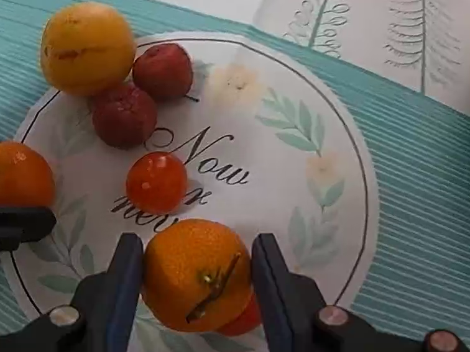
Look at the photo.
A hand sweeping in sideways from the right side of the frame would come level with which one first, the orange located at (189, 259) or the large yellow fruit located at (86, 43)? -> the orange
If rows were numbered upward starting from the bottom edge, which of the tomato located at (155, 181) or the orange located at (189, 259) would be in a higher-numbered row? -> the tomato
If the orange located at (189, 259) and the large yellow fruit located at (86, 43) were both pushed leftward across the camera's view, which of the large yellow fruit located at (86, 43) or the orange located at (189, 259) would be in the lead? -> the large yellow fruit
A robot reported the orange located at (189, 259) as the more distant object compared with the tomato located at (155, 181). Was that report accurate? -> no
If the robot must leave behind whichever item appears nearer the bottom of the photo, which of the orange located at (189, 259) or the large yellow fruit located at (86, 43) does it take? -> the large yellow fruit
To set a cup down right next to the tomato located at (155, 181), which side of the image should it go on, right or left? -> left
